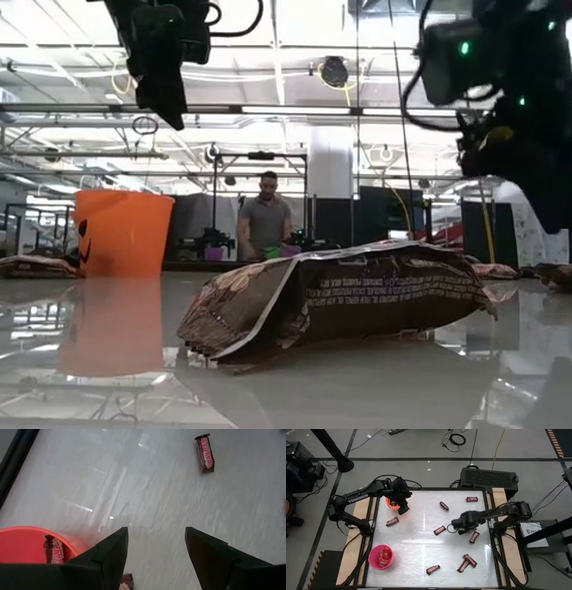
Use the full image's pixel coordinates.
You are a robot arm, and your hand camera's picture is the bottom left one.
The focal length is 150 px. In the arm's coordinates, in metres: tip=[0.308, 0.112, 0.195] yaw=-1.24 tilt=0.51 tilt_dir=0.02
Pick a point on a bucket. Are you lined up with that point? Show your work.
Bucket: at (54, 550)
Spot straight below the gripper: (133, 533)
Error right in the picture ≈ -0.144 m
Error up in the picture ≈ -0.030 m
Picture right, in the arm's axes = (cos(yaw), sin(yaw)) = (cos(-1.24), sin(-1.24)) = (0.325, -0.946)
Picture up, in the arm's axes = (-sin(yaw), cos(yaw)) = (0.946, 0.325)
Move = error right × picture right + error up × picture up = -0.144 × (0.325, -0.946) + (-0.030) × (0.946, 0.325) = (-0.075, 0.126) m
Target = tip + move = (0.308, 0.112) + (-0.075, 0.126) = (0.233, 0.238) m
Length of the move = √((-0.075)² + 0.126²) = 0.147 m
Lined up (within 0.02 m)? 0.147 ≥ 0.02, so no
